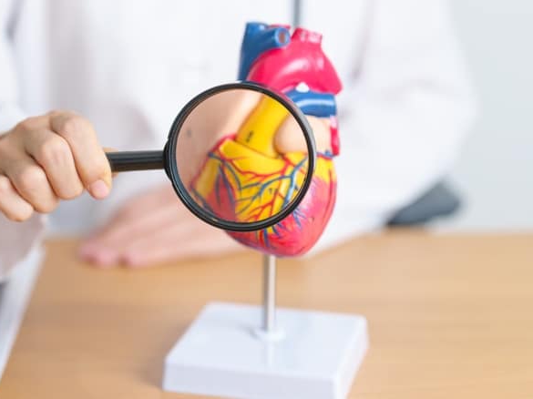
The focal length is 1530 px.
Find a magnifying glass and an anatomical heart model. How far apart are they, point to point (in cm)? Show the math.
Magnifying glass: pixel (234, 157), depth: about 96.4 cm
Anatomical heart model: pixel (258, 152), depth: about 95.5 cm
Offset in the image plane: about 1.5 cm
Depth offset = 96.4 - 95.5 = 0.9 cm
Distance = sqrt(offset in the image plane^2 + depth offset^2) = sqrt(1.5^2 + 0.9^2) = 1.7 cm
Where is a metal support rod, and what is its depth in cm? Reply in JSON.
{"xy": [268, 293], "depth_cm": 105.4}
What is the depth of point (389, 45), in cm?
141.2
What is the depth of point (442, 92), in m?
1.392
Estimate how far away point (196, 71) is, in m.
1.304
